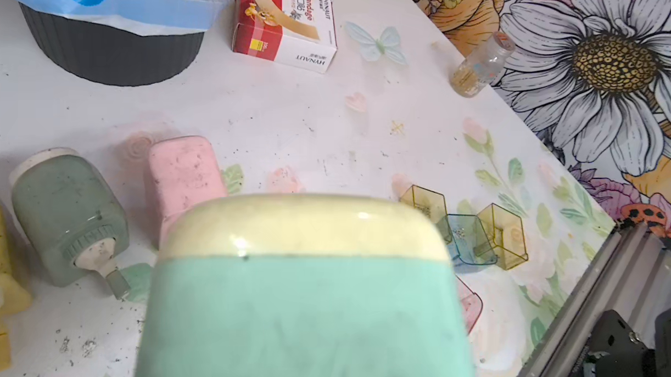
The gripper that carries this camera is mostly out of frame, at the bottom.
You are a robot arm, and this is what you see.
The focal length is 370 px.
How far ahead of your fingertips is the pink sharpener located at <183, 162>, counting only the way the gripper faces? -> 19.6 centimeters
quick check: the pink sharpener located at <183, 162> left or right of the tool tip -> Left
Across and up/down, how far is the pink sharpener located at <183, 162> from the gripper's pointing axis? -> Left: 9.6 centimeters, down: 4.8 centimeters
